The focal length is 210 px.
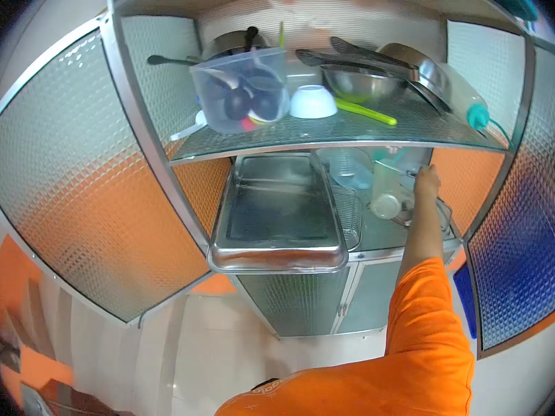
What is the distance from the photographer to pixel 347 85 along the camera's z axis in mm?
348

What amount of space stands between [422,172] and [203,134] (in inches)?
20.38

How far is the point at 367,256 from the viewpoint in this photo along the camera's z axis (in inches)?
18.72

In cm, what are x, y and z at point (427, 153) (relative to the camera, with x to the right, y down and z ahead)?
(53.1, -19.5, 59.8)

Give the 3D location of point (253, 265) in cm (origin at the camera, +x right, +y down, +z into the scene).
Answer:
(-4.6, 10.8, 39.1)

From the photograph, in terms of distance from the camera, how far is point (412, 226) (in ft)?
1.236

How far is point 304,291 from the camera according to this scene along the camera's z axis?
3.428ft

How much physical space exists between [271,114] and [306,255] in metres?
0.256

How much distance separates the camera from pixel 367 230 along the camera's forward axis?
529mm

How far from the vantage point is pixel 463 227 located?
59.6 centimetres

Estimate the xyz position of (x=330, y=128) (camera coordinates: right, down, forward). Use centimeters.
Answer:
(8.2, -12.4, 30.8)

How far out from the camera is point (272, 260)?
1.268ft

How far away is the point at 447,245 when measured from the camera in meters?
0.457

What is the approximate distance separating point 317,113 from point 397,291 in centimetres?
33.4

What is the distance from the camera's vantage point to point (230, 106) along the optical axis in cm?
31.5
